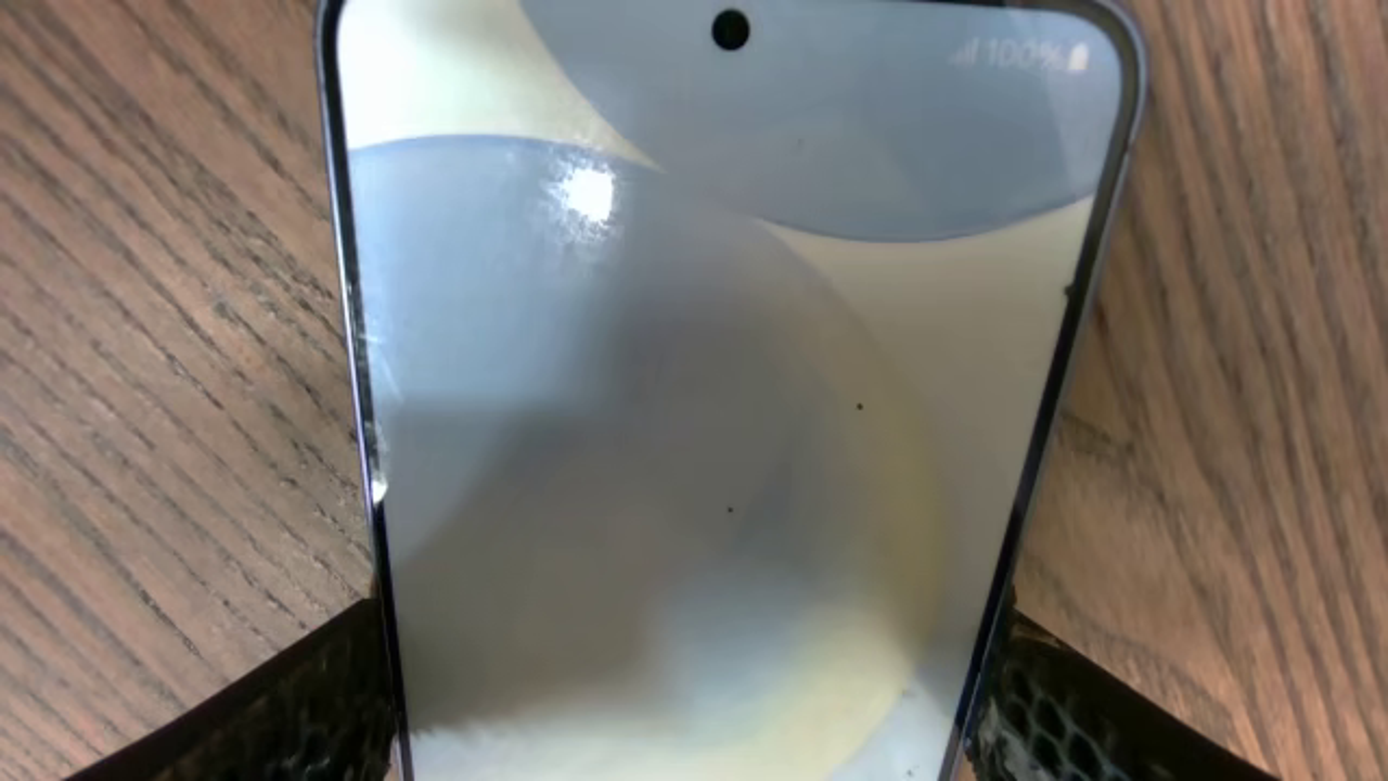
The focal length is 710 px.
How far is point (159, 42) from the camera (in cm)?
7.3
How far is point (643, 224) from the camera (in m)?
0.07
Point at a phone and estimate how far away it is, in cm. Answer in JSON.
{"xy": [725, 215], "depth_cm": 6.7}
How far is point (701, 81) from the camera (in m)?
0.06
